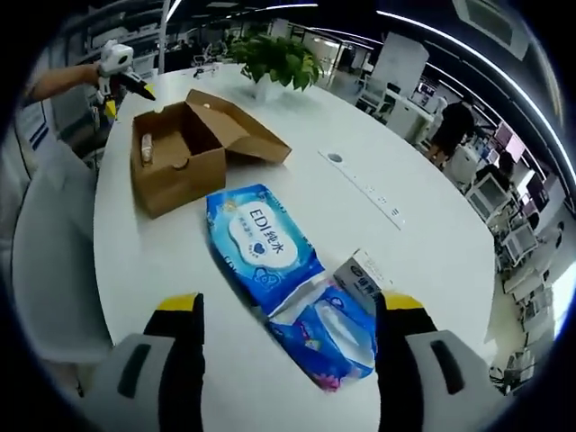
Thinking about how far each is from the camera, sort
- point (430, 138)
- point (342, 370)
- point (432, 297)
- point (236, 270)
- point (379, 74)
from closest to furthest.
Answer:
point (342, 370), point (236, 270), point (432, 297), point (430, 138), point (379, 74)

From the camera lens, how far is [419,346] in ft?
0.159

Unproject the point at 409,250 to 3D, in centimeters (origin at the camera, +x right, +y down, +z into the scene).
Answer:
(25.7, 8.0, 33.7)

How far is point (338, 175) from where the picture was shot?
439 millimetres

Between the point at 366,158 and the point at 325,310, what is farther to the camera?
the point at 366,158

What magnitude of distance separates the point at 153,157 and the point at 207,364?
1.446 feet

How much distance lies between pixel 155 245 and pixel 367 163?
0.557 metres

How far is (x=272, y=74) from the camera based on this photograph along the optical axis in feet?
1.744

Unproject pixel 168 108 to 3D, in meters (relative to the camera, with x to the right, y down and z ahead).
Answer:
(-0.316, -0.276, 0.371)

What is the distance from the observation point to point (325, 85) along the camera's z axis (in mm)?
4303

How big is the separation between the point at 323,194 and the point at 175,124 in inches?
17.42

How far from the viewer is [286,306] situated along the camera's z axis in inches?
7.91

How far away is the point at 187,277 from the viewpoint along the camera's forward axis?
0.749 feet

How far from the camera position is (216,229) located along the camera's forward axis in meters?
0.247

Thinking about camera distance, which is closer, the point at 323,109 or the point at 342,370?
the point at 342,370

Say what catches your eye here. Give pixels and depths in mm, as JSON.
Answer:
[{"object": "small carton", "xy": [360, 274], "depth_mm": 228}, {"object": "potted plant", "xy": [279, 58], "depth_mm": 517}, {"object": "blue pack", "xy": [262, 247], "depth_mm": 241}, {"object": "box", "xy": [184, 148], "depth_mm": 395}]

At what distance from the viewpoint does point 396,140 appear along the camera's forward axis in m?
0.728

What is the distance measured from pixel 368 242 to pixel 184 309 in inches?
12.72
